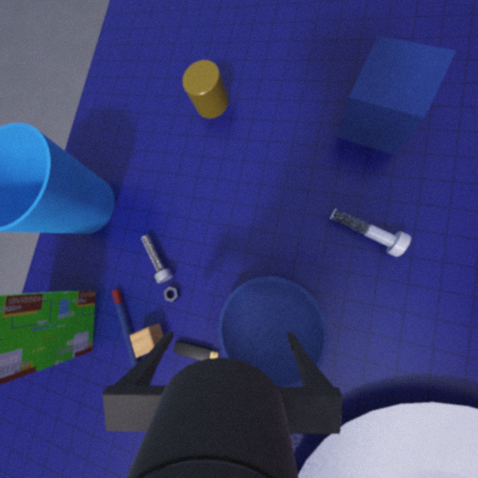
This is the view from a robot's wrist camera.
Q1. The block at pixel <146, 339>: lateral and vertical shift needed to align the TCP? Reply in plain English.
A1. Lining the jaws up with the block at pixel <146, 339> requires a translation of 3.0 inches left and 1.0 inches down.

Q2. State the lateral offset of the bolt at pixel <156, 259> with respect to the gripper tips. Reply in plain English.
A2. With respect to the gripper tips, the lateral displacement of the bolt at pixel <156, 259> is 2.9 inches left.

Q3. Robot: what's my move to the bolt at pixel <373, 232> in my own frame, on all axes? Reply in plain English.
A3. In the tool frame, the bolt at pixel <373, 232> is offset from the fingertips by 4.4 inches right, 2.8 inches up and 1.1 inches forward.

